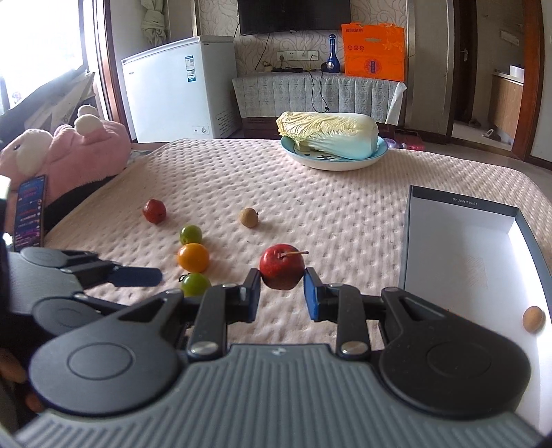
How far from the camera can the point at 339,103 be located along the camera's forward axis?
1.58m

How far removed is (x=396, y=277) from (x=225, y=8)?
7.923ft

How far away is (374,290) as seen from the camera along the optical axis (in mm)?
220

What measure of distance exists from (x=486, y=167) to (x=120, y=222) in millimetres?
713

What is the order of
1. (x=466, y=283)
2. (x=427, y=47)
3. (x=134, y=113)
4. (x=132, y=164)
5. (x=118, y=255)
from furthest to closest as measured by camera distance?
(x=134, y=113) → (x=427, y=47) → (x=132, y=164) → (x=118, y=255) → (x=466, y=283)

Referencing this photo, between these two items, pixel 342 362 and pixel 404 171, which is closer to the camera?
pixel 342 362

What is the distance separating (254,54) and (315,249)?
7.053 feet

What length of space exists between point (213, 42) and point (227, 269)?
1831 mm

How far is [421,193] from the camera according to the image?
0.29m

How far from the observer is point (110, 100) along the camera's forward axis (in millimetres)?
1765

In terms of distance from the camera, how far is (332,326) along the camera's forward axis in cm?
19.4

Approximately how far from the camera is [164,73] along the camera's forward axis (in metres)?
1.54

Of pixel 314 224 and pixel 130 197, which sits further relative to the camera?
pixel 130 197

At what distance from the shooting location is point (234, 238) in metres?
0.30

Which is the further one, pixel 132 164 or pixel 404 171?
pixel 132 164

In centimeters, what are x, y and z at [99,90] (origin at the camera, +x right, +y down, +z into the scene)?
(-159.4, -107.6, 166.0)

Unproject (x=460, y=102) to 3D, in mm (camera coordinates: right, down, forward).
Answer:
(2278, -1378, 2419)

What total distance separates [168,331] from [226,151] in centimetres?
50.2

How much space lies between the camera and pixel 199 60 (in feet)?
4.73

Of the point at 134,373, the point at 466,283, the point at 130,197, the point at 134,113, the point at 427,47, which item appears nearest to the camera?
the point at 134,373

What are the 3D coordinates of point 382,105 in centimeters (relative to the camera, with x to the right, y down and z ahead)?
(67.4, -69.5, 148.8)

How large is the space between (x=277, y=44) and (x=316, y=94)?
68.8 centimetres

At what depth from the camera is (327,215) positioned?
0.32 meters
